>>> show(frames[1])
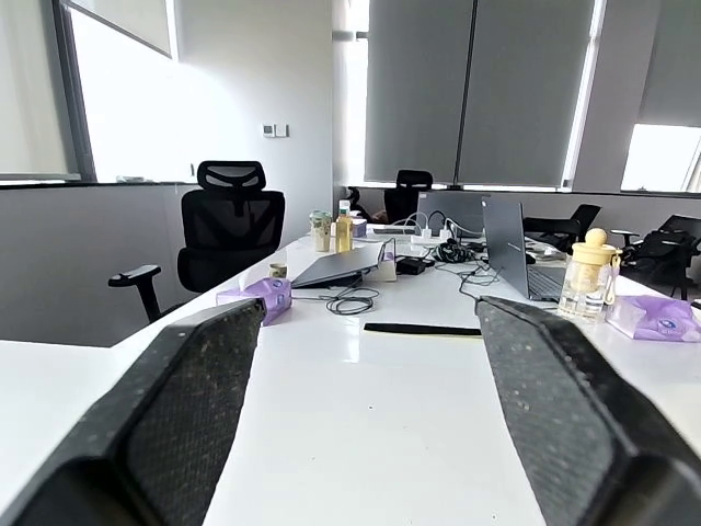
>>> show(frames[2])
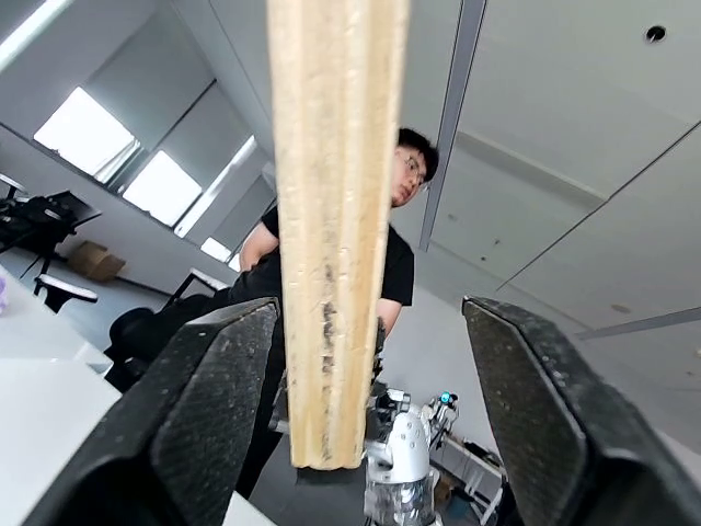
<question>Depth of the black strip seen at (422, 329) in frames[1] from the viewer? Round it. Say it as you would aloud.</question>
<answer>sixty-two centimetres</answer>
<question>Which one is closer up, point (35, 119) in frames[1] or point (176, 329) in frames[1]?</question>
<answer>point (176, 329) in frames[1]</answer>
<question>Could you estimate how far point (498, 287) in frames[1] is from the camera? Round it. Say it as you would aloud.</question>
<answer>eighty-eight centimetres</answer>
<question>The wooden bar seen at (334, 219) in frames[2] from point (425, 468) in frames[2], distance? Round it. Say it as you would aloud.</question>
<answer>twenty-nine centimetres</answer>
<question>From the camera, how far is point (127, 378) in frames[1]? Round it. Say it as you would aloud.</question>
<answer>six centimetres</answer>
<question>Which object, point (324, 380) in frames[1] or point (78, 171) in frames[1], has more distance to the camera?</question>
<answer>point (78, 171) in frames[1]</answer>
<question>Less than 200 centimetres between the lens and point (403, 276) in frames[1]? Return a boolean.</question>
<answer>true</answer>
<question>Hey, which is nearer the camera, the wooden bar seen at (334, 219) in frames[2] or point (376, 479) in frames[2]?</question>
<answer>the wooden bar seen at (334, 219) in frames[2]</answer>
